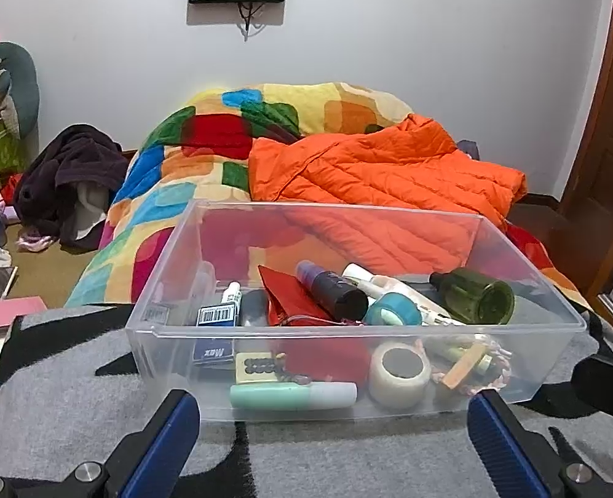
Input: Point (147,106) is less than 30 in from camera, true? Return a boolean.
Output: False
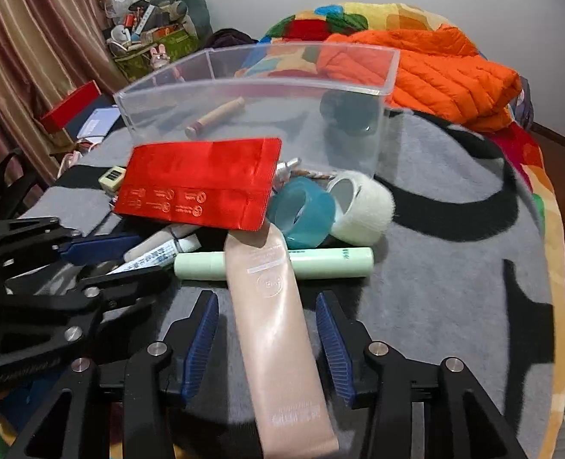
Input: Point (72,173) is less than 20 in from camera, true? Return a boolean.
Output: True
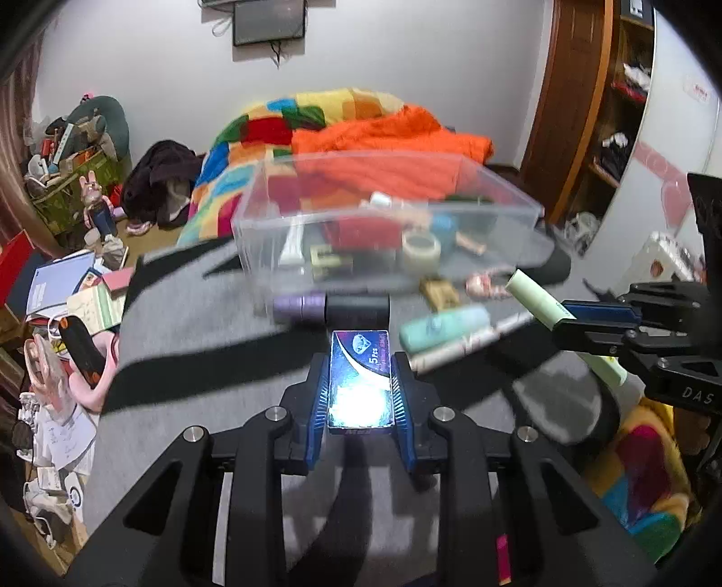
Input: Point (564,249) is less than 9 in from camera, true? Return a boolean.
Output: False
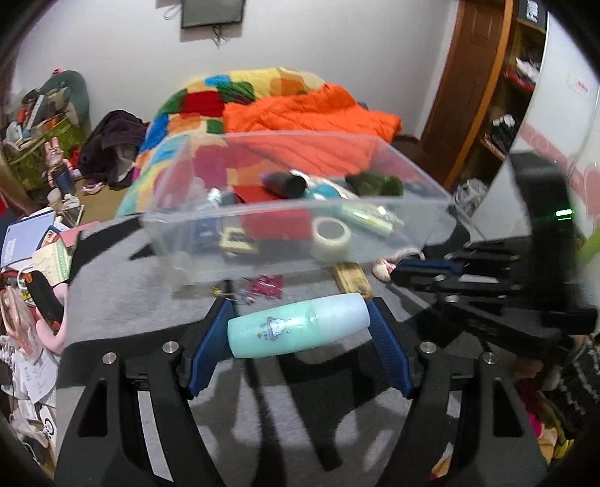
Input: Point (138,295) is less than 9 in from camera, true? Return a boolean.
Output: True
